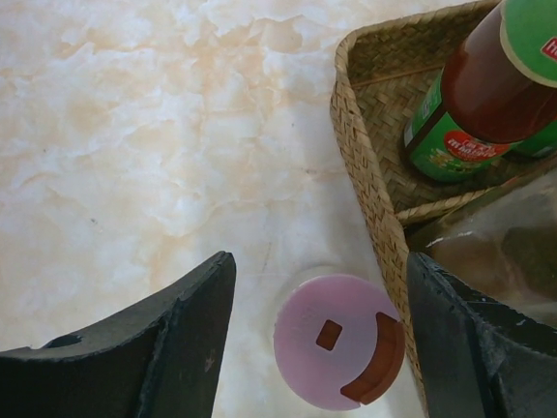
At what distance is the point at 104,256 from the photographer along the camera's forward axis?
264 mm

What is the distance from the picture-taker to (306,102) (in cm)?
27.7

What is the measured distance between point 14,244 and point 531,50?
289mm

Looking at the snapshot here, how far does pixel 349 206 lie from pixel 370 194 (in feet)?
0.143

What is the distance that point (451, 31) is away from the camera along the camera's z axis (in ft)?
0.787

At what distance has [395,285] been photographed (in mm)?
214

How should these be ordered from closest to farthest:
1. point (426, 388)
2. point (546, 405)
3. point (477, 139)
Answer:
1. point (546, 405)
2. point (426, 388)
3. point (477, 139)

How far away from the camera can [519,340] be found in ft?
0.231

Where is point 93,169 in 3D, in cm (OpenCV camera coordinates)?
(-11.6, -2.5, 27.5)

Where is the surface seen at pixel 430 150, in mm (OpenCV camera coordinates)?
(81, -31, 216)

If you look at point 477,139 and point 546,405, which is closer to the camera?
point 546,405

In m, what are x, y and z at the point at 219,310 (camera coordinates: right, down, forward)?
(-0.017, 0.030, 0.128)

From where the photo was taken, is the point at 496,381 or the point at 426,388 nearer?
the point at 496,381

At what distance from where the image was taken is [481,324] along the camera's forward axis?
0.080m

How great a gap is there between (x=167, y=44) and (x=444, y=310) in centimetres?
26.1

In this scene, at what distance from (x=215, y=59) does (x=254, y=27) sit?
0.118ft

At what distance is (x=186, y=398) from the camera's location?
0.320 ft

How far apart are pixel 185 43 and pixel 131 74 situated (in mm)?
41

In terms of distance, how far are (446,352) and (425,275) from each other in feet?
0.086

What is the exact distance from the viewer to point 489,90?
0.505 feet

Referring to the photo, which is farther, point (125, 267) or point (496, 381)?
point (125, 267)

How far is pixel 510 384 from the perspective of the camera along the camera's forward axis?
0.215 feet

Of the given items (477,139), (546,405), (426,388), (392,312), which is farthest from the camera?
(477,139)
